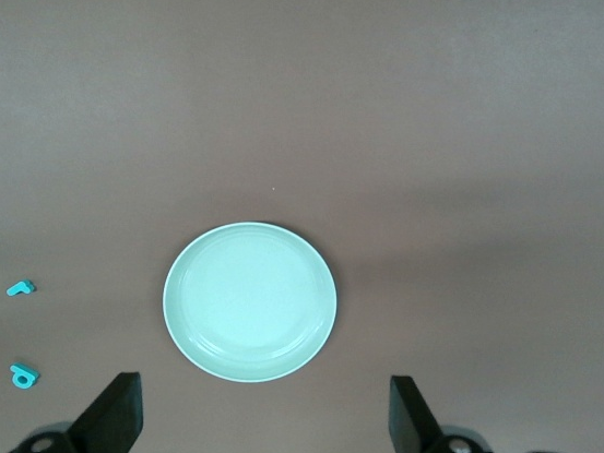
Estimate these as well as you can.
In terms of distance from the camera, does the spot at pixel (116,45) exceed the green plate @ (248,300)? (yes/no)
No.

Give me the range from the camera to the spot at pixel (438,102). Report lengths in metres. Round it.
0.46 m or so.

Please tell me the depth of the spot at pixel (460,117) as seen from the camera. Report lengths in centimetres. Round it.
Roughly 47 cm.

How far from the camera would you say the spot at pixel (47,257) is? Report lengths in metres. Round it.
0.48 m from the camera.

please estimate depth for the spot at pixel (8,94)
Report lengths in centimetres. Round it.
Around 44 cm.

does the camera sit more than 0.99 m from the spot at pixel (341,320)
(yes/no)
No.

